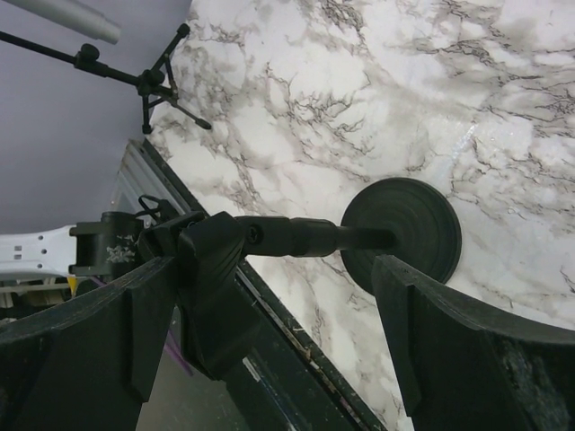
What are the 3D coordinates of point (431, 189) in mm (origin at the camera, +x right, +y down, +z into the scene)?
(117, -24, 291)

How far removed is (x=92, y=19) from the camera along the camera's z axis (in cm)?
39.7

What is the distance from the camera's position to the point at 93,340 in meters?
0.085

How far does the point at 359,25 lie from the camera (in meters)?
0.355

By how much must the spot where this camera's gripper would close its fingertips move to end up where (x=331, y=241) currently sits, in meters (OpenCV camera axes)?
(0.033, -0.004, 0.078)

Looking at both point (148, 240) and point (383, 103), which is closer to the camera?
point (148, 240)

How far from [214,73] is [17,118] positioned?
1.090 feet

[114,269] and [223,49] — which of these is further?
[223,49]

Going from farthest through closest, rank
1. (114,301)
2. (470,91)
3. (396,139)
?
(396,139) → (470,91) → (114,301)

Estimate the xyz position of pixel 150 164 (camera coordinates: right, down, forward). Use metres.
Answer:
(-0.255, -0.096, 0.643)

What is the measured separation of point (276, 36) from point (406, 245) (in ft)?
1.011

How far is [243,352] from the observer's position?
0.575 feet

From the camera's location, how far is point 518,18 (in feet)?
0.857

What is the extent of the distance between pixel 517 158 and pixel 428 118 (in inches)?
3.11

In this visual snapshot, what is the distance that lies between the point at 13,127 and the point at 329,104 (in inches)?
20.62

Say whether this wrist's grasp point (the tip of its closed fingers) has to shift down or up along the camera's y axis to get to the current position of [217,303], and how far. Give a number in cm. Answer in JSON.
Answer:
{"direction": "down", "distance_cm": 2.0}

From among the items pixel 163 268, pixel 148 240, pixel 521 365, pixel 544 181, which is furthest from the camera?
pixel 544 181

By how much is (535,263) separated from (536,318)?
0.038m

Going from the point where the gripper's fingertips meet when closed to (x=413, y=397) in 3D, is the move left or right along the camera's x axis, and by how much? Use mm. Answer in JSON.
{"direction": "right", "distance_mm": 43}

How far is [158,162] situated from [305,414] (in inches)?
18.41

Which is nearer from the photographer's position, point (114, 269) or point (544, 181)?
point (544, 181)

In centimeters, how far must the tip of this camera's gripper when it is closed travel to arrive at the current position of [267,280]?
27.9

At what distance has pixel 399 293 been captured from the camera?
0.117 meters

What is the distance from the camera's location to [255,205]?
1.454 ft

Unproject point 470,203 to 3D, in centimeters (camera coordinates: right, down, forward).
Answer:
(14.3, -1.1, 27.7)

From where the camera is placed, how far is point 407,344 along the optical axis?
11.0 centimetres

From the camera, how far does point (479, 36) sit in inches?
10.97
